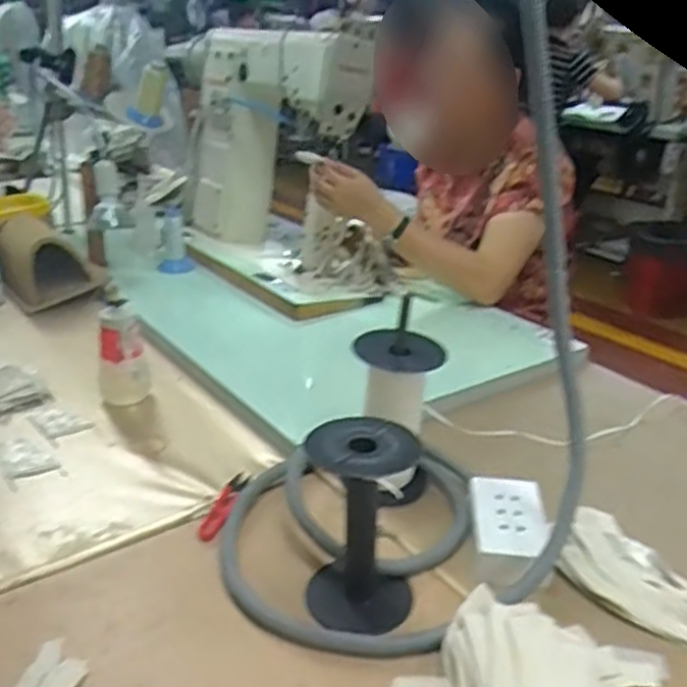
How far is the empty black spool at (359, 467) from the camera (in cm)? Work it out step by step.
Edge pixels: (363, 416), (352, 632)
Physical size ≈ 19.0 cm
Size in pixels = √((363 − 352)² + (632 − 416)²) = 216 px
Focal length ≈ 730 px
Depth = focal length × physical size ÷ size in pixels = 730 × 19.0 ÷ 216 = 64.2 cm
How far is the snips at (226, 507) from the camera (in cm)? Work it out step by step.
Edge pixels: (243, 472), (201, 541)
Physical size ≈ 8.5 cm
Size in pixels = √((243 − 201)² + (541 − 472)²) = 81 px
Depth = focal length × physical size ÷ size in pixels = 730 × 8.5 ÷ 81 = 76.6 cm
